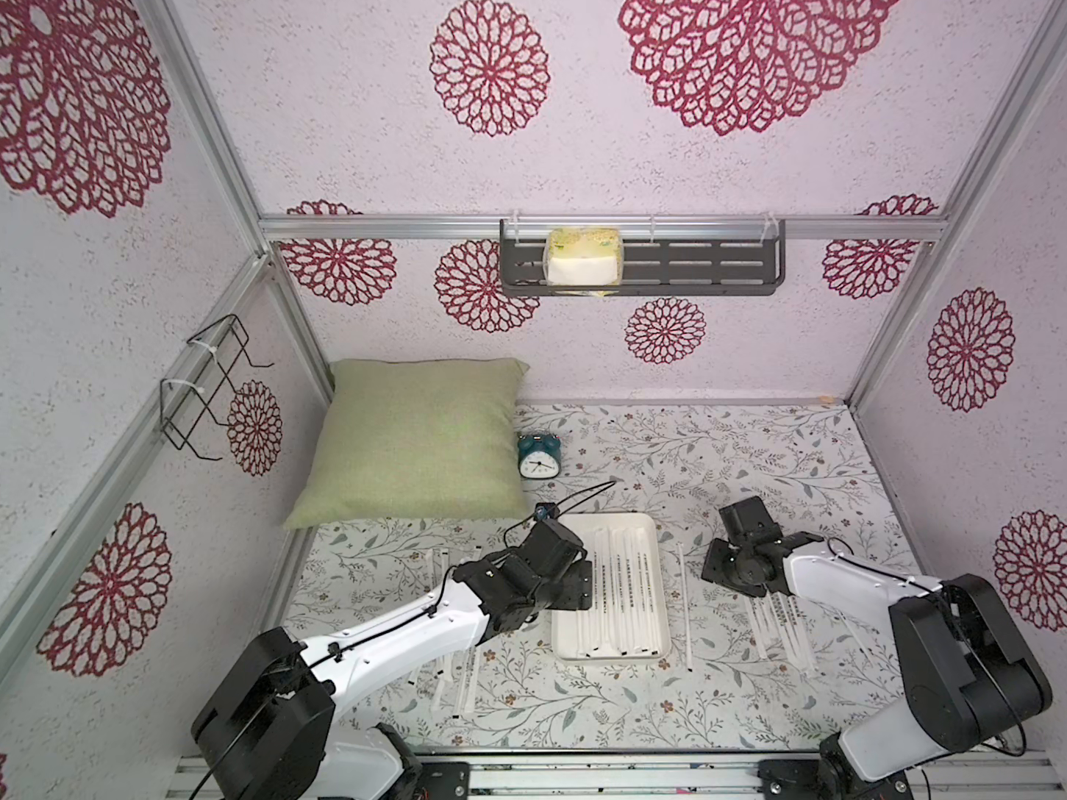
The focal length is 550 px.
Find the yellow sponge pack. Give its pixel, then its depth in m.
(579, 259), 0.921 m
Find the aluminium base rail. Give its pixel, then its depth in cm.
(509, 794), 76.5 cm
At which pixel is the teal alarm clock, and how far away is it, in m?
(540, 456), 1.069 m
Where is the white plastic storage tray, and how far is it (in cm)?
(627, 620), 91.4 cm
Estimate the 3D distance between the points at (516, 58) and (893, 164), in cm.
62.6
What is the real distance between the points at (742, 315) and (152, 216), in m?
0.994
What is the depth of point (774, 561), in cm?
67.7
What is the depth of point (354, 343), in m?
1.151
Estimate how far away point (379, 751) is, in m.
0.611
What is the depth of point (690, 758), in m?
0.790
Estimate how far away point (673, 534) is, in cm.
102.6
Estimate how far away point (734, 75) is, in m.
0.797
